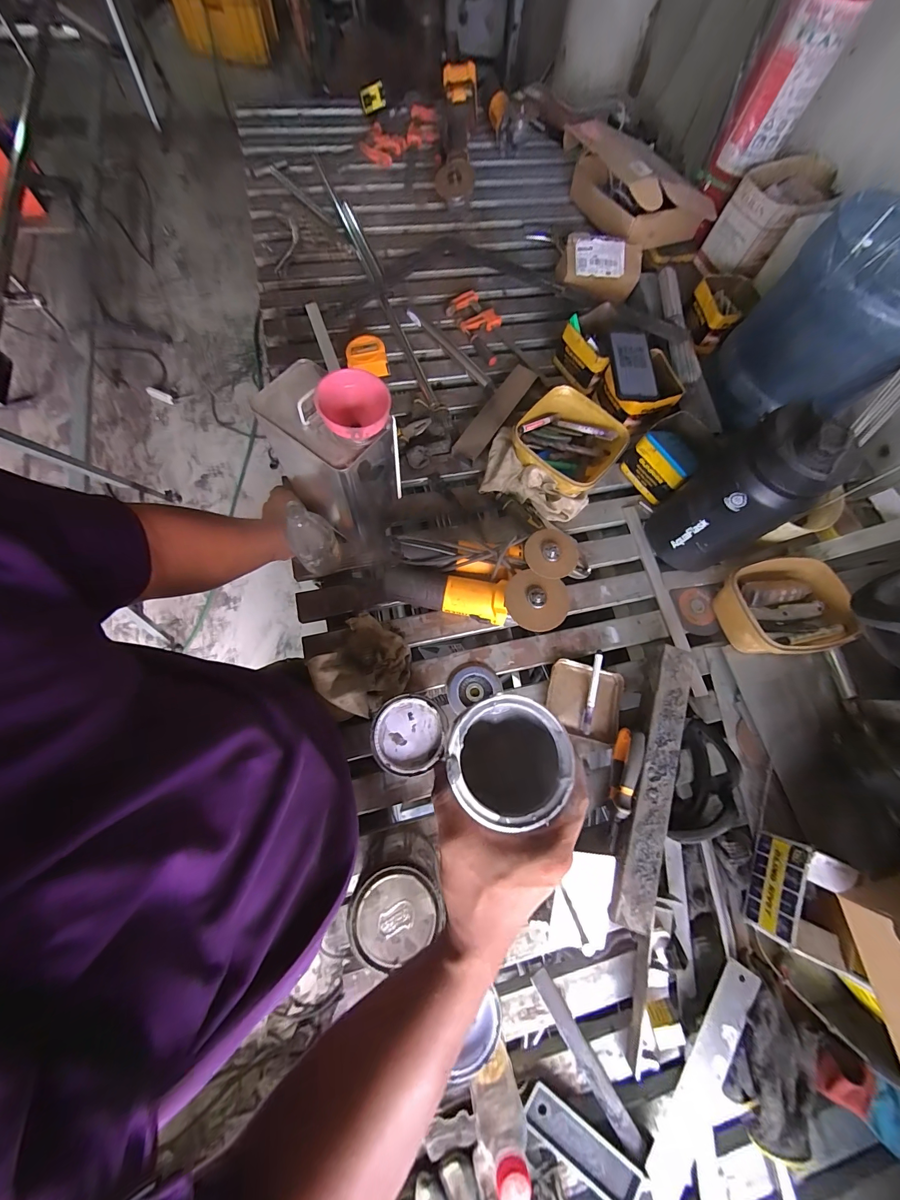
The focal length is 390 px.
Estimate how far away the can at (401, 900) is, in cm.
48.6
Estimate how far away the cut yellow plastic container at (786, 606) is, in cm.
66.1
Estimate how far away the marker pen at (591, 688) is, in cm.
63.1
